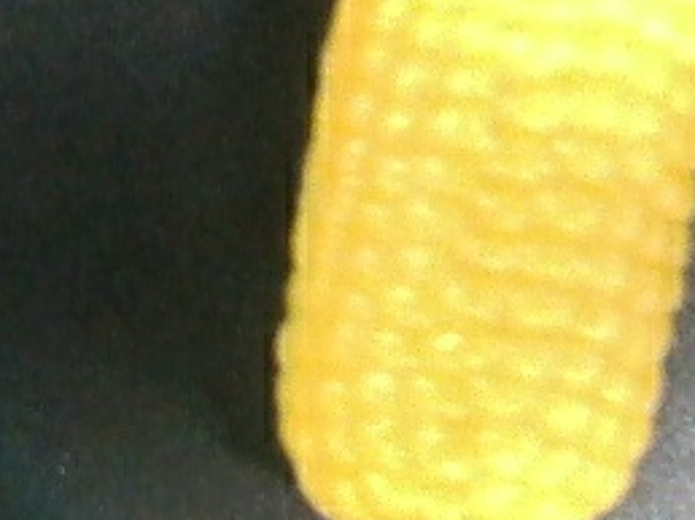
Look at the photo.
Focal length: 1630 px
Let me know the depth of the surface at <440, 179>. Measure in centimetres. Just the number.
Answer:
14.2
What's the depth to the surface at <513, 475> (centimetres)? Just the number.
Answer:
14.1
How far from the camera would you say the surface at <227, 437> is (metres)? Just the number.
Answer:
0.166
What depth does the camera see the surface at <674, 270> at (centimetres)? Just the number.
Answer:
14.6
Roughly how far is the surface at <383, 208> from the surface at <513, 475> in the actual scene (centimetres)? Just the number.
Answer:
2.6
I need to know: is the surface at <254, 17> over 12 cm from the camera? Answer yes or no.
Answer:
yes
